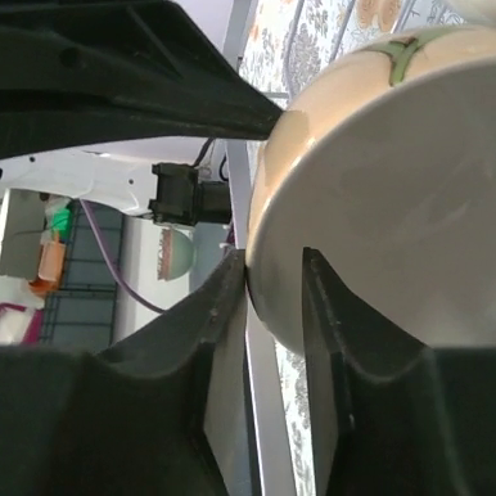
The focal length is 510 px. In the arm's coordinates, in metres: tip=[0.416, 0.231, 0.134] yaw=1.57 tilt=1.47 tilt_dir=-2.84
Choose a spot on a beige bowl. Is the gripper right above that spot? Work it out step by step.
Beige bowl: pixel (447, 201)
Where the gripper would land: (286, 259)
Gap right in the image ≈ -0.003 m
Gap up in the image ≈ 0.028 m
Image right, in the arm's axes = (cos(yaw), sin(yaw)) = (cos(1.57), sin(1.57)) = (0.001, 1.000)
Image up, in the arm's axes = (-sin(yaw), cos(yaw)) = (-1.000, 0.001)
Move = gap right · image right + gap up · image up = -0.003 · (0.001, 1.000) + 0.028 · (-1.000, 0.001) = (-0.028, -0.003) m
New position = tip + move = (0.416, 0.231) + (-0.028, -0.003) = (0.388, 0.228) m
Distance to move = √((-0.028)² + (-0.003)²) = 0.028 m
Lined up (within 0.02 m)? 0.028 ≥ 0.02, so no
